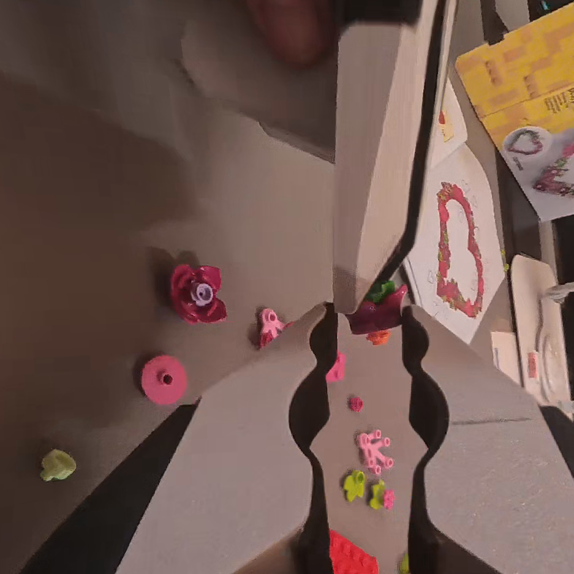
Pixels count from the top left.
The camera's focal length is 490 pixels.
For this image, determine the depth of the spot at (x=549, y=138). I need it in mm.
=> 440
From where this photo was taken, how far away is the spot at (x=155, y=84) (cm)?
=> 19.5
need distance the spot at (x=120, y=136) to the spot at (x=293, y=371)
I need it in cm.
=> 11.3
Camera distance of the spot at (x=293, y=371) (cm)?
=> 10.5
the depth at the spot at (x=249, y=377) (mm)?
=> 105
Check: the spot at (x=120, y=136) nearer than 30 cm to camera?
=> Yes.
